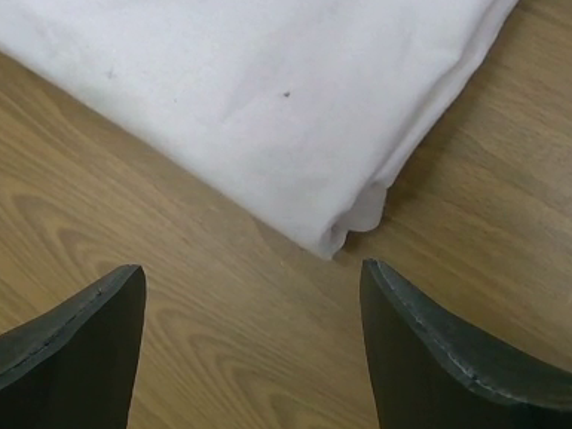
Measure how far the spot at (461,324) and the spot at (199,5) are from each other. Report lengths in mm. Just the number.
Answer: 178
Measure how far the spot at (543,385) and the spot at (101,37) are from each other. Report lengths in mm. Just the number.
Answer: 224
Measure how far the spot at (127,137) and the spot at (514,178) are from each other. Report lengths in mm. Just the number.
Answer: 177
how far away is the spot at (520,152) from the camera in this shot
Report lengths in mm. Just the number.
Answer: 224
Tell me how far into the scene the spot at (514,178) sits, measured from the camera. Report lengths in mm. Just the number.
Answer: 225
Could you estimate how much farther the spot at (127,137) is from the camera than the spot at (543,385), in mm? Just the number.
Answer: 212
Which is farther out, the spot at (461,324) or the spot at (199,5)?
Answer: spot at (199,5)
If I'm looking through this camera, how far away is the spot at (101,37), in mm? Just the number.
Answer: 243
